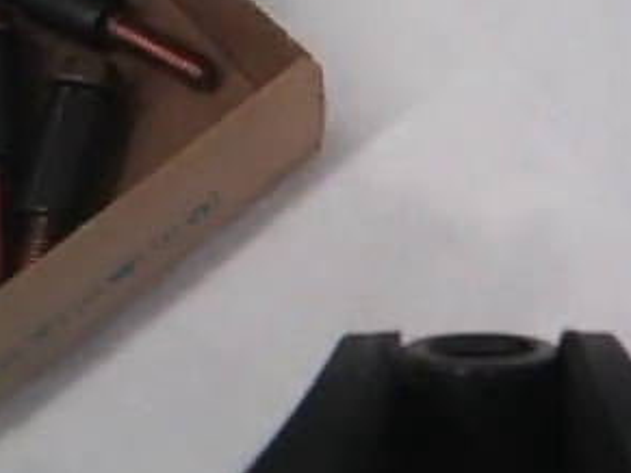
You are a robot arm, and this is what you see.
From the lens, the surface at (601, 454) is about 8.9 cm away.
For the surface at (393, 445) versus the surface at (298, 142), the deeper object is the surface at (298, 142).
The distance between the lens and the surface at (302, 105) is 25.3 cm.
